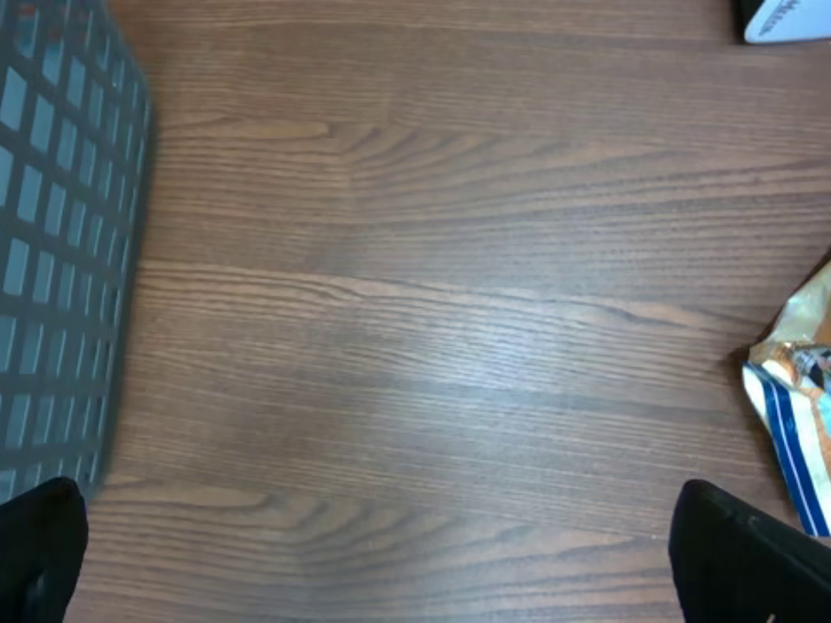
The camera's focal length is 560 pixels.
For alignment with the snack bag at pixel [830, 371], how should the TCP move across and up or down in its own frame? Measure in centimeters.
29.9 cm to the right, then 12.1 cm down
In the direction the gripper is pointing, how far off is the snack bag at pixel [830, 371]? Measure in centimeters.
23.8 cm
